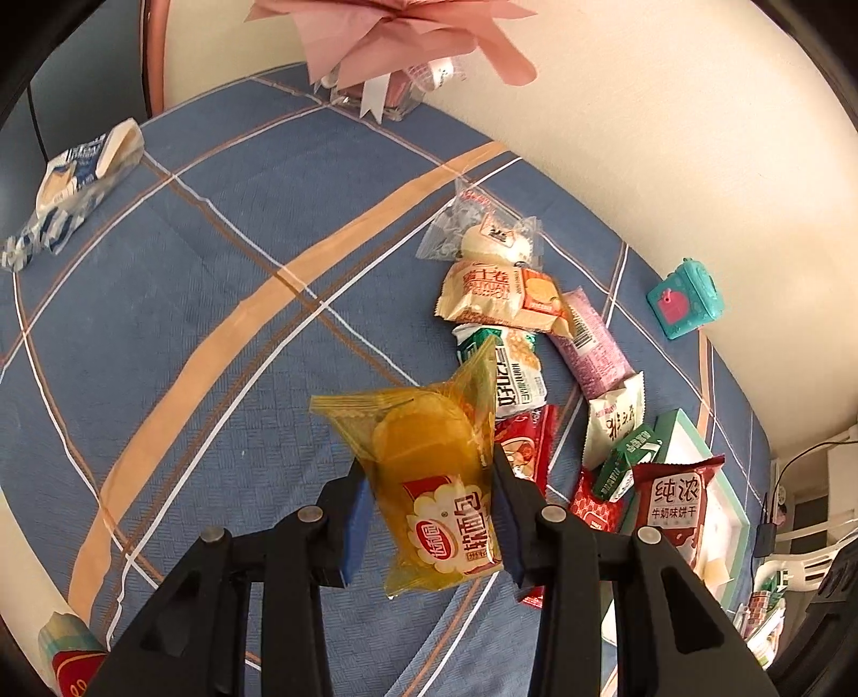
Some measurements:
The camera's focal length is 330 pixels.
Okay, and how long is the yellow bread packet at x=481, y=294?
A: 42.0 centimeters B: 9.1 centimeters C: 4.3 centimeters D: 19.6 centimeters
B
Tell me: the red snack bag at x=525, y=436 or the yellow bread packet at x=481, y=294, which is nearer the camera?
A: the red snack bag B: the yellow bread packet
A
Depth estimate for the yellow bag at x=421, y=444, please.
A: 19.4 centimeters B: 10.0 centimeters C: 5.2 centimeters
B
